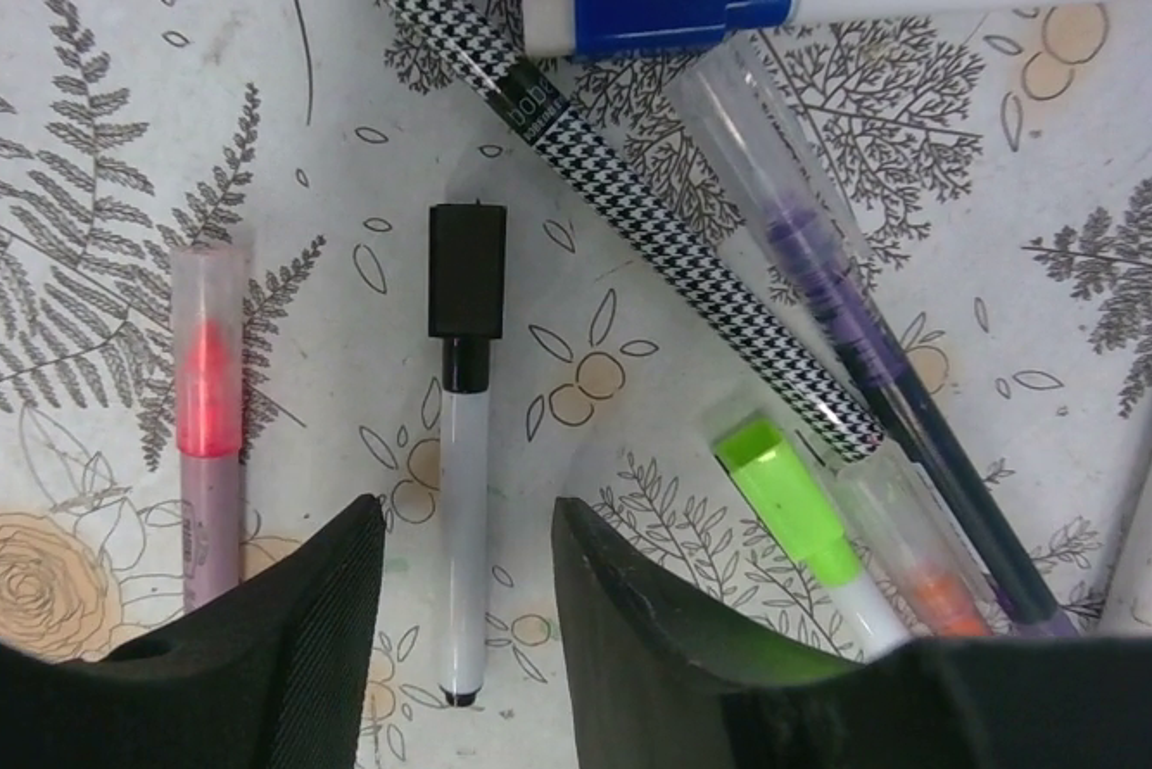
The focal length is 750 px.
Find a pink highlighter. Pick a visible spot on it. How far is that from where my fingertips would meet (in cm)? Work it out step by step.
Where the fingertips would meet: pixel (467, 515), depth ≈ 14.9 cm
Pink highlighter: pixel (208, 268), depth ≈ 13.5 cm
Ahead = object depth - fingertip depth = 13.5 - 14.9 = -1.4 cm
Right of the fingertips ≈ -4.7 cm
Down from the fingertips ≈ -4.6 cm
Total distance = sqrt(ahead^2 + right^2 + down^2) = sqrt((-1.4)^2 + (-4.7)^2 + (-4.6)^2) = 6.7 cm
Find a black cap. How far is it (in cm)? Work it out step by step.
Position in the image: (467, 225)
Edge pixels: (461, 393), (469, 205)
Span in pixels = sqrt((469 - 461)^2 + (393 - 205)^2) = 188 px
True span ≈ 3.3 cm
Distance from the camera = focal length * true span / span in pixels = 750 * 3.3 / 188 = 13.2 cm
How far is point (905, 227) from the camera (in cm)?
13.3
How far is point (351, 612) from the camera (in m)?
0.11
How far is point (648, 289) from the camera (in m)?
0.14
